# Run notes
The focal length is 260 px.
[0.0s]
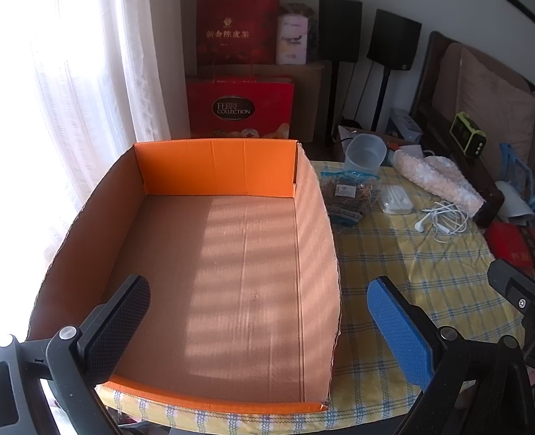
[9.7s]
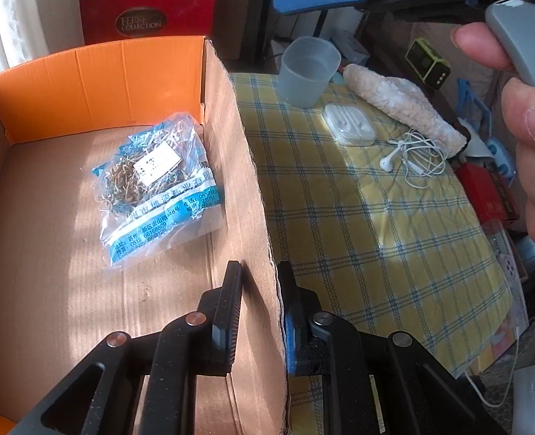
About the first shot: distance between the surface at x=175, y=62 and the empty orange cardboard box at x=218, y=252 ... 0.40 m
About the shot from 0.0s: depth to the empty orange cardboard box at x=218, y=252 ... 0.31 m
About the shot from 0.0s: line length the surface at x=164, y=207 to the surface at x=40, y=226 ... 0.26 m
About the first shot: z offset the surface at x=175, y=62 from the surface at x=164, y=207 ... 0.08 m
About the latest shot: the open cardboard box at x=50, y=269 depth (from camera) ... 0.14 m
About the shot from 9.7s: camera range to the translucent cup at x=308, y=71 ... 0.29 m
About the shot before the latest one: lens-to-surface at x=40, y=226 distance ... 0.34 m
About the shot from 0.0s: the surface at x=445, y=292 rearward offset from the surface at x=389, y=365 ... 0.06 m
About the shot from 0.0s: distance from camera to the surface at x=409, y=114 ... 1.01 m
